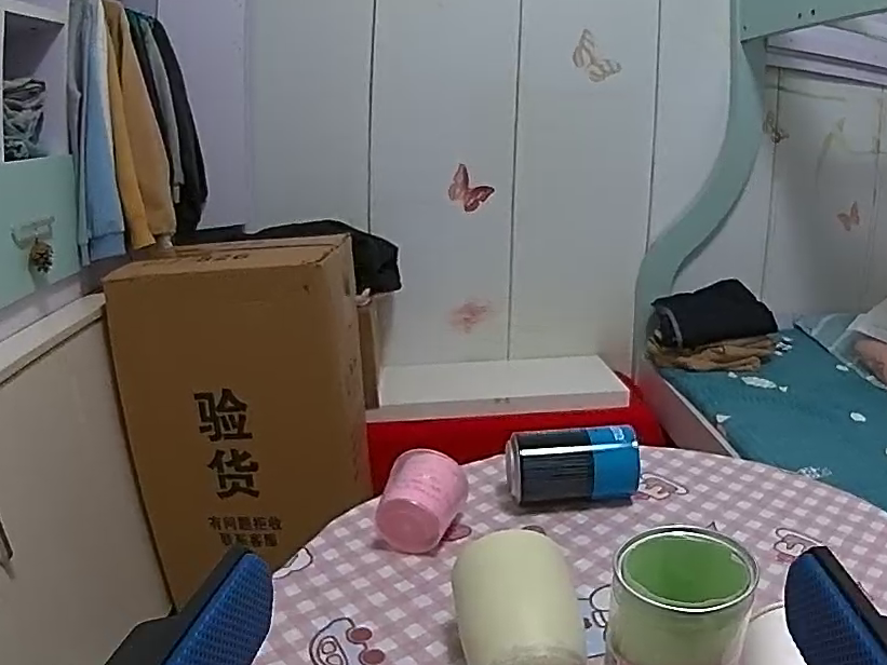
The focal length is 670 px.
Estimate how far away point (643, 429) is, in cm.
165.9
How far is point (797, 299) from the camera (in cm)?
203.7
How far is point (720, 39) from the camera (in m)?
1.735
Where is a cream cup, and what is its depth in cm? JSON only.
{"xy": [520, 628], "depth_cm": 34.4}
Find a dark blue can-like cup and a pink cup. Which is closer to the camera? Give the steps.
Dark blue can-like cup: at (574, 466), depth ~ 56.7 cm
Pink cup: at (422, 499), depth ~ 50.8 cm
Compare the depths: 50.8 < 56.7
Answer: pink cup
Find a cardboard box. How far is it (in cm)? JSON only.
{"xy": [247, 406], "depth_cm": 112.5}
